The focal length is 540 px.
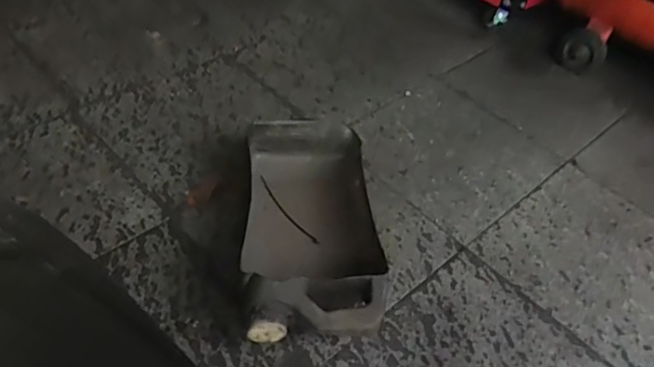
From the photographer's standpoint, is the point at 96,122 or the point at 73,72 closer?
the point at 96,122

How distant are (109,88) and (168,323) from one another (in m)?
0.53

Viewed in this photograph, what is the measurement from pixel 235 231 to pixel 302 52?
0.53 m

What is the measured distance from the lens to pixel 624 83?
40.22 inches

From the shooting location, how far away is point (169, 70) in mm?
1064

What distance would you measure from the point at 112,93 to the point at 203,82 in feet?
0.55

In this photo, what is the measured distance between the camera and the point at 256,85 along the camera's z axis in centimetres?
104.7

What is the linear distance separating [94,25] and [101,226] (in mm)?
645

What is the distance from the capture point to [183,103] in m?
0.99

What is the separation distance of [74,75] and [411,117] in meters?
0.64

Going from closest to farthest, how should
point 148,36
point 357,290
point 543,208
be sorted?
point 357,290
point 543,208
point 148,36

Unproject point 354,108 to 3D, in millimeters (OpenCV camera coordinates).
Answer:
(51, -140, 1004)

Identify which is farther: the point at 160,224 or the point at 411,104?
the point at 411,104

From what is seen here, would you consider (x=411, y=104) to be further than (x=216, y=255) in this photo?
Yes

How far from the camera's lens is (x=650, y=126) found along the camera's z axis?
95.6 cm

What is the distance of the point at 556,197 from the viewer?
847mm

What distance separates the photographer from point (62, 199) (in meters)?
0.78

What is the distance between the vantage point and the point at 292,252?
2.495ft

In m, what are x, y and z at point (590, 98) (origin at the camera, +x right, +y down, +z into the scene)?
(0.522, -0.169, 1.067)

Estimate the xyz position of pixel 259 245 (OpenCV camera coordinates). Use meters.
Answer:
(-0.095, 0.087, 0.758)

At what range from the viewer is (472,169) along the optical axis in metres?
0.88

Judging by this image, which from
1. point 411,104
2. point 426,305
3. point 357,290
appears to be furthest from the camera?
point 411,104

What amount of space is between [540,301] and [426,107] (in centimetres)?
42.7
